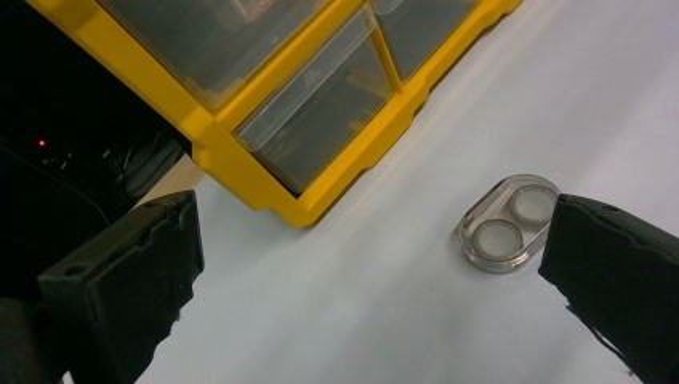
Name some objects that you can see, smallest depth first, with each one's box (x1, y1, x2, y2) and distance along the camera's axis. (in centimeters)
1. clear plastic case: [98, 0, 328, 107], 17.5 cm
2. clear plastic case: [460, 174, 560, 274], 20.0 cm
3. yellow drawer organizer: [29, 0, 520, 227], 20.9 cm
4. clear plastic case: [234, 6, 392, 194], 23.6 cm
5. clear plastic case: [372, 0, 479, 80], 25.7 cm

